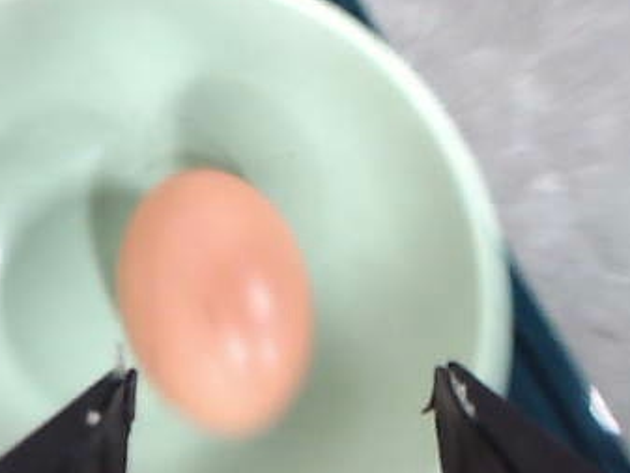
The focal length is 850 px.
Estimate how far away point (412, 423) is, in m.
0.18
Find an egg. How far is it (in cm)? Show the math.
Position in the image: (214, 290)
Edges: (187, 170), (243, 433)
Size in the image = √((243 − 187)² + (433 − 170)²) = 269 px
Physical size ≈ 6.4 cm
Depth = focal length × physical size ÷ size in the image = 850 × 6.4 ÷ 269 = 20.2 cm
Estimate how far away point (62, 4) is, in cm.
16.9
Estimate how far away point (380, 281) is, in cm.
20.3
